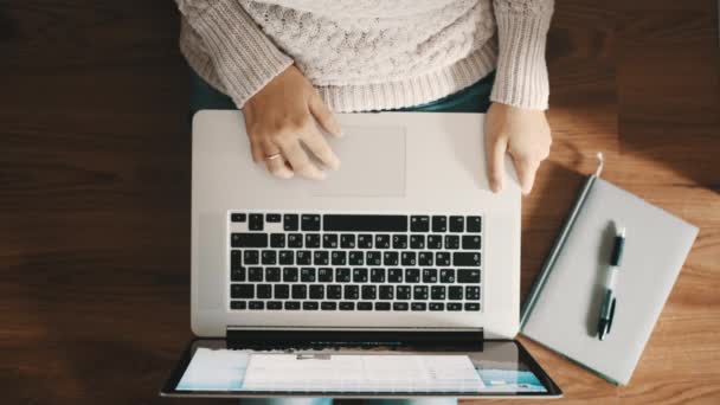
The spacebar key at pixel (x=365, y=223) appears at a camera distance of 97cm.
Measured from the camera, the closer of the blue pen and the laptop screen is the laptop screen.
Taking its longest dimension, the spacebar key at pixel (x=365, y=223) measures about 9cm.
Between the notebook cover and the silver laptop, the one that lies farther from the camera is the notebook cover.
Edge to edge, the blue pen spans 1cm.
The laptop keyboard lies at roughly 97cm from the camera.
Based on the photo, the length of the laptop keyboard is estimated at 27cm.
